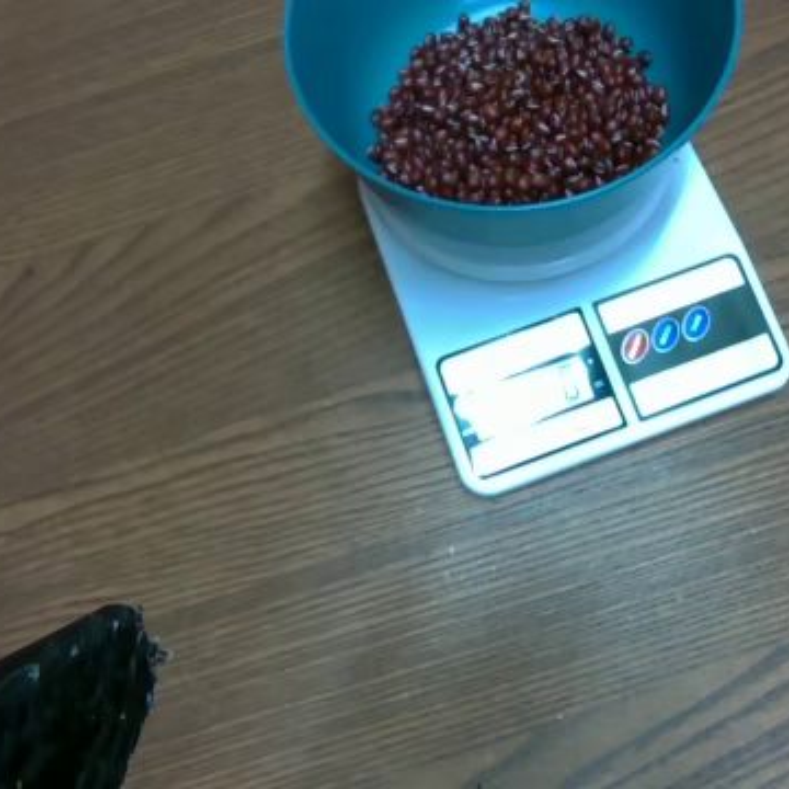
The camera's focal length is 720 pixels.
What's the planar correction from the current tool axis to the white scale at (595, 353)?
Right: 4.2 centimeters, down: 4.7 centimeters.
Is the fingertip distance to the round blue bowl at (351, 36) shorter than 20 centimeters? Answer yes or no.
No.
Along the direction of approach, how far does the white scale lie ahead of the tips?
Roughly 21.4 centimeters.
